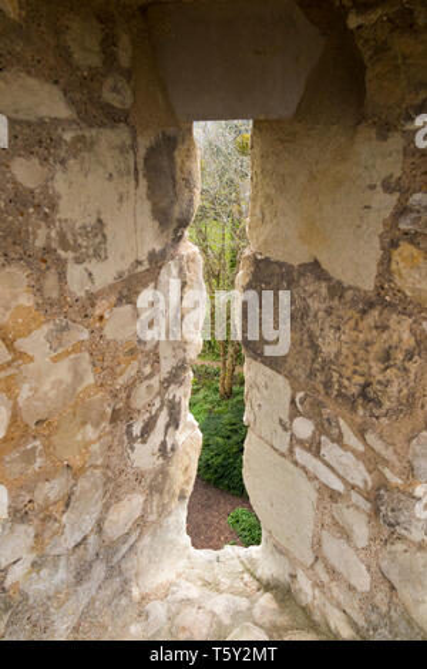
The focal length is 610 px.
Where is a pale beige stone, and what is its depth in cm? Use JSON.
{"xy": [323, 197], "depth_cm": 137.1}
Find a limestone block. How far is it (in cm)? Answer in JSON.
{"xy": [97, 208], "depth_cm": 130.6}
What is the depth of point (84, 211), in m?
1.284
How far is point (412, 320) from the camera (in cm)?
126.6
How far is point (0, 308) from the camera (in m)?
1.188
